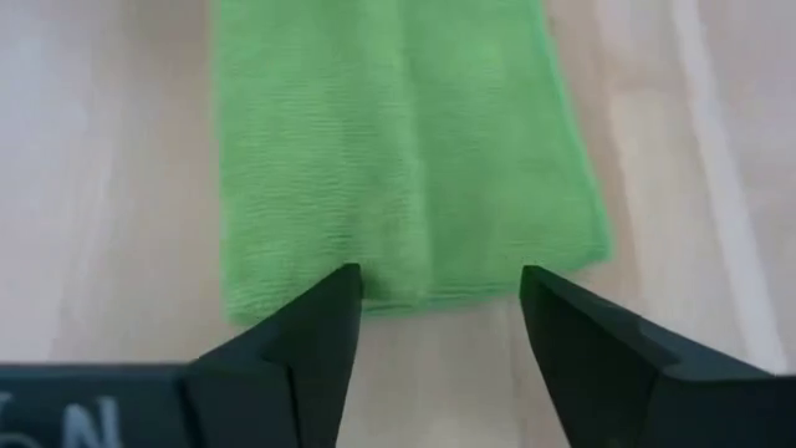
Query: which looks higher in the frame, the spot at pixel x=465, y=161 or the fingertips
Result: the spot at pixel x=465, y=161
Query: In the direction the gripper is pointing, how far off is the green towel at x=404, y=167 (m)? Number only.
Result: 0.030
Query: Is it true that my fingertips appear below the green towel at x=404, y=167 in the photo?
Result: yes
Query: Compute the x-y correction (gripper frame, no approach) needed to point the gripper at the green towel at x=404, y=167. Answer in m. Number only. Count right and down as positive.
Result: (-0.008, -0.028)
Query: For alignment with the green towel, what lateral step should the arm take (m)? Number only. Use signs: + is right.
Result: -0.008
